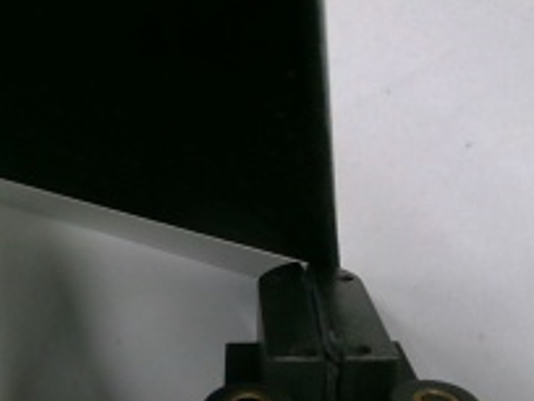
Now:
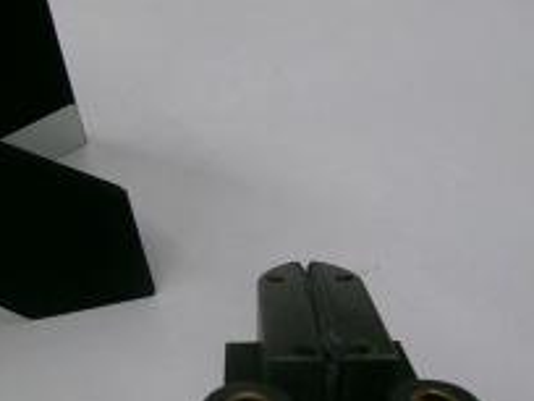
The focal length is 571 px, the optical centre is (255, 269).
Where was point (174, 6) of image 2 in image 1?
out of view
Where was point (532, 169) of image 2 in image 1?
out of view
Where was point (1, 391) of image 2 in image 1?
out of view
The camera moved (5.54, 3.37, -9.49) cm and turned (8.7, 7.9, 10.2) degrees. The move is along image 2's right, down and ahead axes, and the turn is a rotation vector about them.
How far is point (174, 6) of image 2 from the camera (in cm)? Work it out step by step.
In image 1: out of view, so can't triangulate
Estimated depth: about 32.2 cm
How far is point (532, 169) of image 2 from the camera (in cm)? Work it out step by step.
In image 1: out of view, so can't triangulate
Estimated depth: about 24.2 cm
